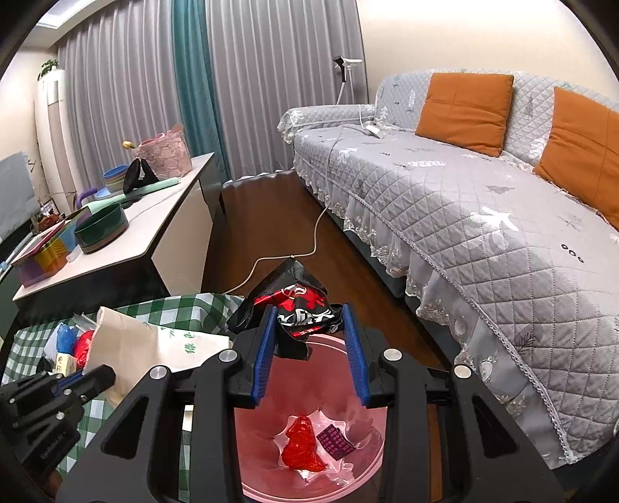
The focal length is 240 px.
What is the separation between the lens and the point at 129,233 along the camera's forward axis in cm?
40.1

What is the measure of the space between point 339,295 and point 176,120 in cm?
201.8

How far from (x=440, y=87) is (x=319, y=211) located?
37.76 inches

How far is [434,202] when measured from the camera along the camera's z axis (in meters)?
0.400

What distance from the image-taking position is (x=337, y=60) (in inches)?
59.58

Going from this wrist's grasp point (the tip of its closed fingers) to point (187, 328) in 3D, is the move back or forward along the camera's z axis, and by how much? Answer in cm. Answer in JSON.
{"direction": "forward", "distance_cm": 18.4}

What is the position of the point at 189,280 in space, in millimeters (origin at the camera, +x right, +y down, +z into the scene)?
(-293, 64, 529)

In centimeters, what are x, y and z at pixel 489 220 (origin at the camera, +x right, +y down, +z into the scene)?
(28.4, -5.3, 29.2)

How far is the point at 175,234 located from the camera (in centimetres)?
48.1

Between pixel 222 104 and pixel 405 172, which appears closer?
pixel 405 172

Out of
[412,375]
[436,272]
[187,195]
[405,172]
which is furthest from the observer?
[187,195]

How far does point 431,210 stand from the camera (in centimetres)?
41.1

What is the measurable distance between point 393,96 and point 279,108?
1026mm

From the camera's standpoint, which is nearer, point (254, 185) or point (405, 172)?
point (405, 172)

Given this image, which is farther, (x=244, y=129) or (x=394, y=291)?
(x=244, y=129)

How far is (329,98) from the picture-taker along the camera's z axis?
1877 millimetres

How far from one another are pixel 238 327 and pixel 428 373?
0.341 ft

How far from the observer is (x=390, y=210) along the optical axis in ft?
1.816

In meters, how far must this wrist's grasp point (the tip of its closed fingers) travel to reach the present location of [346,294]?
0.661

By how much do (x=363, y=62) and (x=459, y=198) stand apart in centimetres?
213.9

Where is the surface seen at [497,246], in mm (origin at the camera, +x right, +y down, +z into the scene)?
(280, -11, 271)

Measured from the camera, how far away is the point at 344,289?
31.00 inches

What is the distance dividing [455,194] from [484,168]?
28.8 cm

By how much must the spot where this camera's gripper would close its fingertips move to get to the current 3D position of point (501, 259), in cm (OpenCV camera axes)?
(28.2, -2.9, 13.6)

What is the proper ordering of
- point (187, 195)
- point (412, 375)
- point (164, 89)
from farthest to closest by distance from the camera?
point (164, 89), point (187, 195), point (412, 375)

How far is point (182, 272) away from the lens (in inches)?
19.17

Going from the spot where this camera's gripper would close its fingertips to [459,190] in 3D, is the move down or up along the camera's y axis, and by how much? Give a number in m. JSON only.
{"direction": "up", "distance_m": 0.157}
